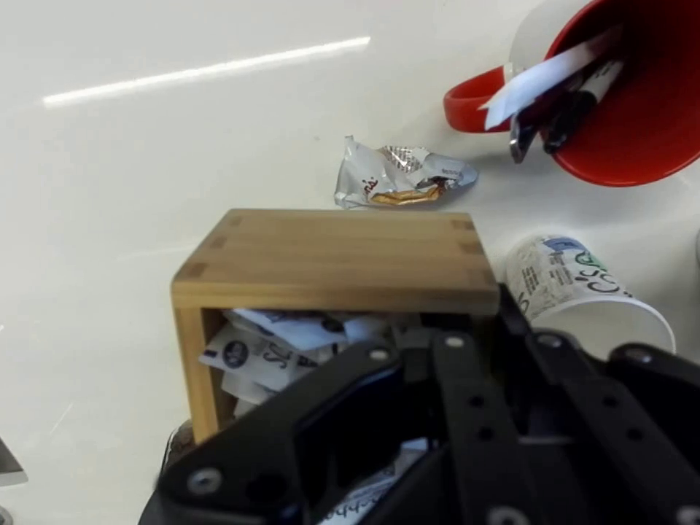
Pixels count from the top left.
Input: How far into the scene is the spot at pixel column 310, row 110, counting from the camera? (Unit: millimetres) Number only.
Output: 356
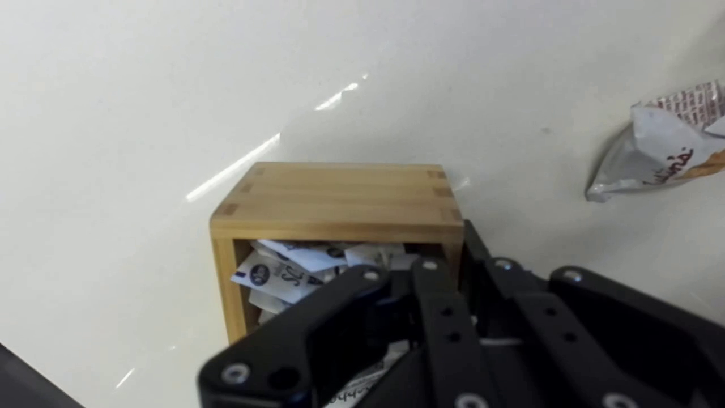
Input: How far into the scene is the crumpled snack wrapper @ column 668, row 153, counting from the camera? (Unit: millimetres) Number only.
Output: 174
